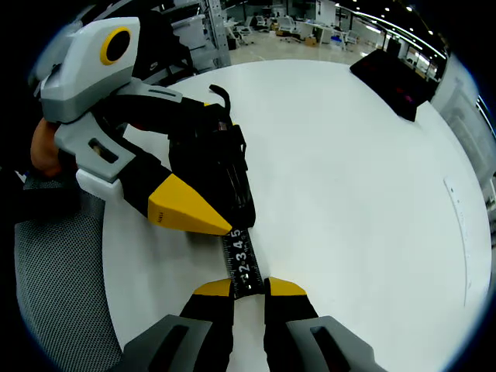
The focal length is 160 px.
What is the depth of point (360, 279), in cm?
11.2
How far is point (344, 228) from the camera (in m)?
0.13
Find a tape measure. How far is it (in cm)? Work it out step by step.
Position in the image: (242, 265)
Edge pixels: (227, 266), (256, 259)
Size in pixels = sqrt((256 - 227)^2 + (266 - 259)^2) = 30 px
Actual size ≈ 2.1 cm
Depth = focal length * actual size / size in pixels = 160 * 2.1 / 30 = 11.2 cm
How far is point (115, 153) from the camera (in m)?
0.07
